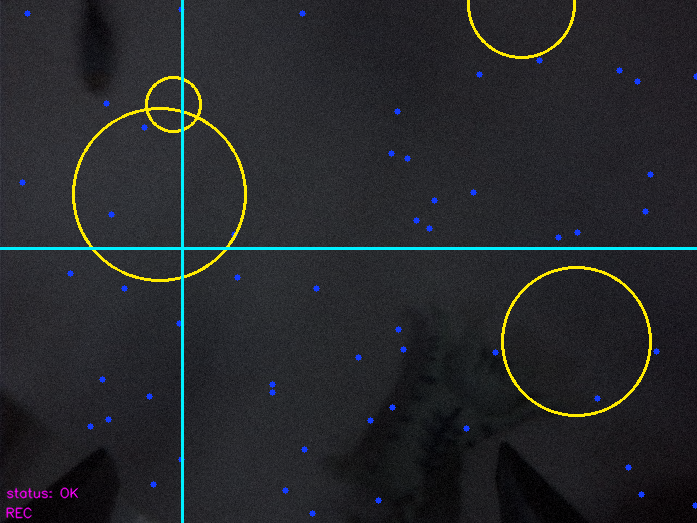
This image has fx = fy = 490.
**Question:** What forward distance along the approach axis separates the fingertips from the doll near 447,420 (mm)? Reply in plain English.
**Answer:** Around 17 mm to go.

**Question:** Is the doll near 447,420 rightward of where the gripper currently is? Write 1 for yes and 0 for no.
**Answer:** 1

